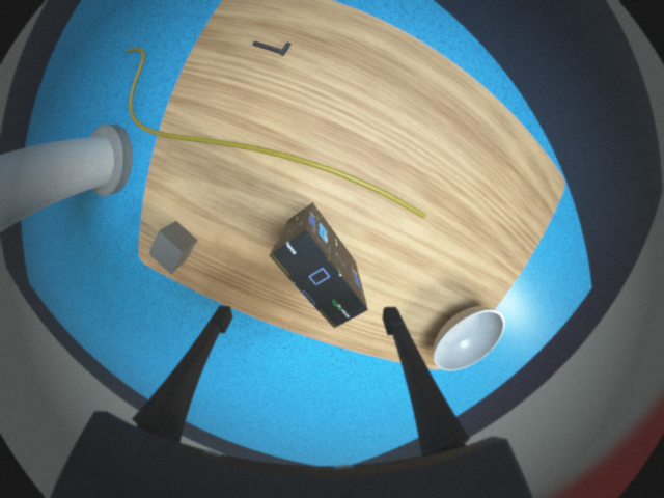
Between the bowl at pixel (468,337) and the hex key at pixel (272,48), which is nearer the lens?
The closer one is the hex key.
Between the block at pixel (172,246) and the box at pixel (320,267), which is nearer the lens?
The closer one is the box.
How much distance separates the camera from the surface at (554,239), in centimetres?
Around 24.9 centimetres.
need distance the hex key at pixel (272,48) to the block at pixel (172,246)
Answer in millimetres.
Roughly 216 millimetres in a straight line.
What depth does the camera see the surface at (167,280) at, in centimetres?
It's about 25.6 centimetres away.
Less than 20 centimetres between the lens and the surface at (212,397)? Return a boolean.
False
